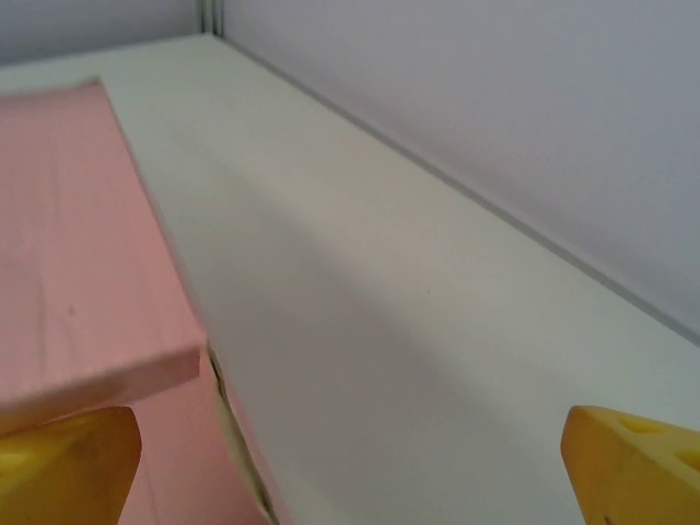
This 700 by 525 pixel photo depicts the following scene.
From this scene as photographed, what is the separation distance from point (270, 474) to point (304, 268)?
0.612ft

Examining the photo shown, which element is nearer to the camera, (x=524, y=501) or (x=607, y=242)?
(x=524, y=501)

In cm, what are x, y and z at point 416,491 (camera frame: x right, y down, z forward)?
(4.4, 15.8, 29.1)

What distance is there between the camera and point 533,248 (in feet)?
1.606

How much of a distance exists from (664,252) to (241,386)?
0.468m

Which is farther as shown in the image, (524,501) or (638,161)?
(638,161)

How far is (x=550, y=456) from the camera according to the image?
0.325 m

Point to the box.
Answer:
(66, 241)

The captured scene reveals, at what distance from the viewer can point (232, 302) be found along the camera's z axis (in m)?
0.371

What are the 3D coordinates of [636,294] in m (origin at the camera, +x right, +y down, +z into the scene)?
(0.327, 0.038, 0.487)

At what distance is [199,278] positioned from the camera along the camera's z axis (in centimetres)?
38.2

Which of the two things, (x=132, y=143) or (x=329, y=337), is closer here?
(x=329, y=337)

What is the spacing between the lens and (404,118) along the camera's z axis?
2.002 feet

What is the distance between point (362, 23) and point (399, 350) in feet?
1.484

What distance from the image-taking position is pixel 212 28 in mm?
742

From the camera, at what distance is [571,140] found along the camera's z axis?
47.7 centimetres

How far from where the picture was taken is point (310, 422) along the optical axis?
1.021 feet

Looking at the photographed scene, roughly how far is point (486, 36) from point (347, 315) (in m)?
0.355
